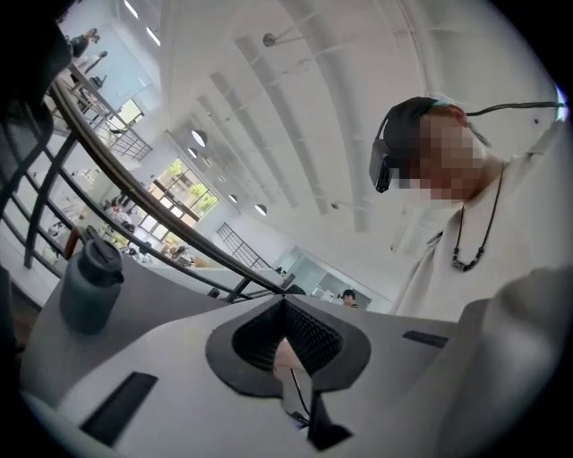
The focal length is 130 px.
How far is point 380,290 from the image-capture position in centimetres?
278.7

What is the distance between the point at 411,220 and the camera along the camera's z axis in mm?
1694

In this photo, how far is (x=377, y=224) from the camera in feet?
7.78

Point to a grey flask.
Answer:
[90,287]
